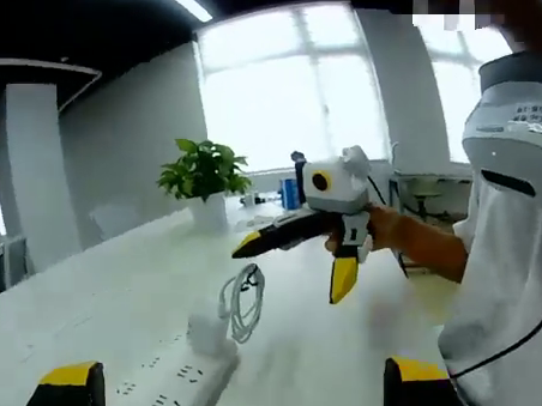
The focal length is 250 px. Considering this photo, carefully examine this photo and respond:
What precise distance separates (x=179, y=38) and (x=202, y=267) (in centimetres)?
266.9

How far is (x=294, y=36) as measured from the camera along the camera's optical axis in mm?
2023

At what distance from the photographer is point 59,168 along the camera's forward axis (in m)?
2.051

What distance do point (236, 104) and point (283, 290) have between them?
2.159 metres

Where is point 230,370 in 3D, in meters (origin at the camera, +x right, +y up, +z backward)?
(-0.039, -0.178, -0.226)

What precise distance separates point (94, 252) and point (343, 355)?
1.013 metres

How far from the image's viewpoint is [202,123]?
2315 mm

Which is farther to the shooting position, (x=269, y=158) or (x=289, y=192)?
(x=269, y=158)

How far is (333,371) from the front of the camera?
210mm

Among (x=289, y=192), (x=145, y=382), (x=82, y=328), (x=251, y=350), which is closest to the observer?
(x=145, y=382)

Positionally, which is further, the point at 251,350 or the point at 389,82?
the point at 389,82

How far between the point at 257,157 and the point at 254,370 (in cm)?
215.5

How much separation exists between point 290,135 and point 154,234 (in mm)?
1558

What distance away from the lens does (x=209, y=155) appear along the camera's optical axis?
3.020 feet

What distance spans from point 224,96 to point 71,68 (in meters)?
1.854

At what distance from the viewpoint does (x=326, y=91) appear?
2070 mm

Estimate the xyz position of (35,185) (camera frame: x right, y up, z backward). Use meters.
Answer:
(-2.330, 0.322, -1.743)

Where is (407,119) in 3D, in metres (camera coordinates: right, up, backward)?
(1.176, 0.761, -1.888)

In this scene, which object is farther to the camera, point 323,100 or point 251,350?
point 323,100

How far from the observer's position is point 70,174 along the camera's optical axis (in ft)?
9.132

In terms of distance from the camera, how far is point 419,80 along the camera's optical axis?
70.50 inches

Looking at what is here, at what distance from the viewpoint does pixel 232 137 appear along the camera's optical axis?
90.83 inches

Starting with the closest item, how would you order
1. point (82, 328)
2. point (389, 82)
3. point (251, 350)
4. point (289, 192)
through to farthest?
point (251, 350), point (82, 328), point (289, 192), point (389, 82)
